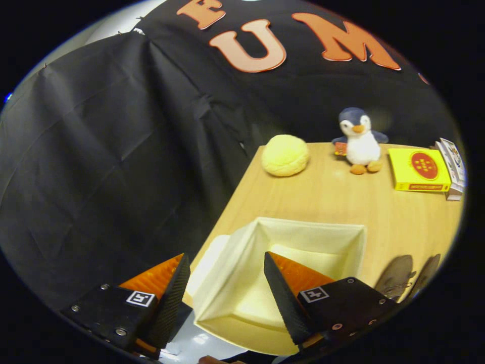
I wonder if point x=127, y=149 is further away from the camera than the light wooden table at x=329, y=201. Yes.
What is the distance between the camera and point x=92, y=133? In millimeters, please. 446 mm.
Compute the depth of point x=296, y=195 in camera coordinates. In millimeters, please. 520 mm.
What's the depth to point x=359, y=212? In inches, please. 14.6 in.
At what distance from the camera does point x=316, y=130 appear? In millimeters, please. 734 mm.
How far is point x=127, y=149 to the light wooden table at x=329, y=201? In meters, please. 0.814 m.
